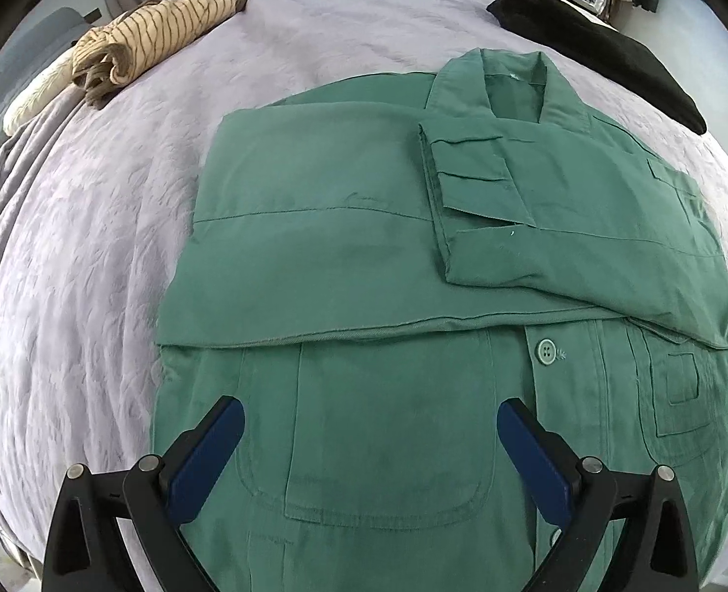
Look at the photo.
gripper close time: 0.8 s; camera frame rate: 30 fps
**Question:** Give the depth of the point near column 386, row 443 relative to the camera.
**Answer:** Approximately 159 millimeters

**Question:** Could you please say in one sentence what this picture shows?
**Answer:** A green button-up garment lies partly folded on a pale, wrinkled cloth, with two dark gripper fingers reaching in from the bottom of the view.

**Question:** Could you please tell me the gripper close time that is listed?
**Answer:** The listed gripper close time is 0.8 s.

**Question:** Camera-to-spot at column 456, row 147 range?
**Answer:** Approximately 204 millimeters

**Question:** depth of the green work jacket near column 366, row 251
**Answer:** Approximately 190 millimeters

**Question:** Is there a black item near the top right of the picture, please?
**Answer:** Yes, there is.

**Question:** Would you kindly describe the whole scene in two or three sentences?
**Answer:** A green garment with a collar and buttons is spread on a pale lilac-grey cloth, with part of it folded across its upper half. A rolled tan item with dark stripes lies at the top left, and a flat black item lies at the top right. Two dark gripper fingers with blue inner pads are visible near the bottom.

